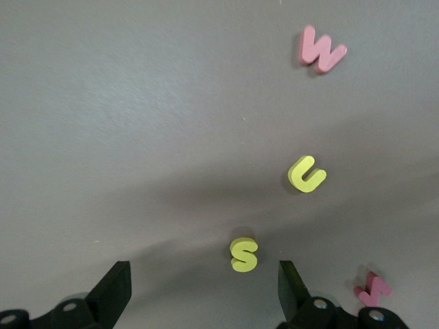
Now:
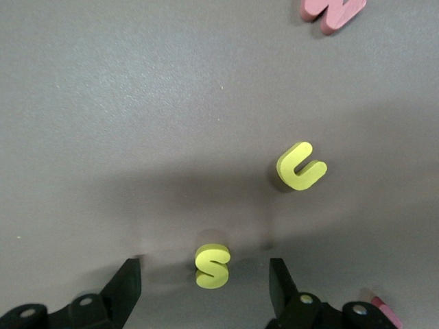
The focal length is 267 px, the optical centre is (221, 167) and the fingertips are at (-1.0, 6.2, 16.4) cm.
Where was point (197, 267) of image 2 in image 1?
[233, 256]
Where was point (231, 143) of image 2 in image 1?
[252, 159]
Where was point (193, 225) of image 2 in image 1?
[226, 224]
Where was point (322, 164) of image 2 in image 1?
[323, 171]
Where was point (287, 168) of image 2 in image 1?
[296, 176]
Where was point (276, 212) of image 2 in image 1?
[289, 210]
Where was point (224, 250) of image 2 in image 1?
[253, 241]
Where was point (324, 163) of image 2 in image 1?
[324, 170]
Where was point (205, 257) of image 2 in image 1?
[238, 247]
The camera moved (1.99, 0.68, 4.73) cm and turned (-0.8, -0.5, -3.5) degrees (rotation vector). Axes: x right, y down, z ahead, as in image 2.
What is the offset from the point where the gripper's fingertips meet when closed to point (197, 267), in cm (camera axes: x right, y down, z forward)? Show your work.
Match in image 1: (233, 256)
Lens distortion: small
Without the rotation = (233, 256) rotated by (0.8, 0.5, 3.5) degrees = (230, 253)
Shift in x = 230 − 197 = 33 px
Pixels from centre = 230 − 221 = 9 px
Depth = (focal length × move right − pixels from centre × move ahead) / shift = (267 × 1.99 − 9 × 4.73) / 33 = (531.33 − 42.57) / 33 = 488.76 / 33 = 14.8 cm
Right of the camera = (x − centre x) × depth / focal length = (197 − 221) × 14.8 / 267 = -1.3 cm
Down from the camera = (y − centre y) × depth / focal length = (267 − 167) × 14.8 / 267 = 5.5 cm
From the fingertips = (right, down, depth) − fingertips = (-1.3, 5.5, 14.8) − (-1.0, 6.2, 16.4) = (-0.3, -0.7, -1.6) cm
Between the fingers? yes
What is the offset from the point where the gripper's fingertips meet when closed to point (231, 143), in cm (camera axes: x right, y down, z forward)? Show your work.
Match in image 1: (252, 159)
Lens distortion: small
Without the rotation = (252, 159) rotated by (0.8, 0.5, 3.5) degrees = (255, 157)
Shift in x = 255 − 231 = 24 px
Pixels from centre = 255 − 221 = 34 px
Depth = (focal length × move right − pixels from centre × move ahead) / shift = (267 × 1.99 − 34 × 4.73) / 24 = (531.33 − 160.82) / 24 = 370.51 / 24 = 15.4 cm
Right of the camera = (x − centre x) × depth / focal length = (231 − 221) × 15.4 / 267 = 0.6 cm
Down from the camera = (y − centre y) × depth / focal length = (143 − 167) × 15.4 / 267 = -1.4 cm
From the fingertips = (right, down, depth) − fingertips = (0.6, -1.4, 15.4) − (-1.0, 6.2, 16.4) = (1.6, -7.6, -1.0) cm
Between the fingers? no
